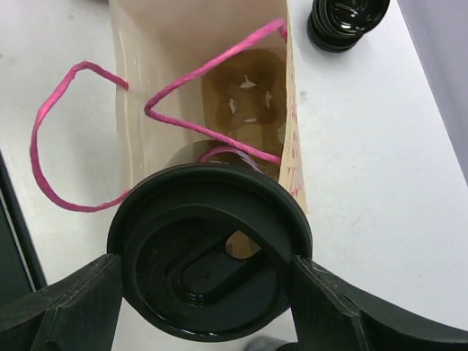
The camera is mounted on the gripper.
Hey, how wide's the black lidded cup at (208, 217)?
(A) 8 cm
(B) 4 cm
(A) 8 cm
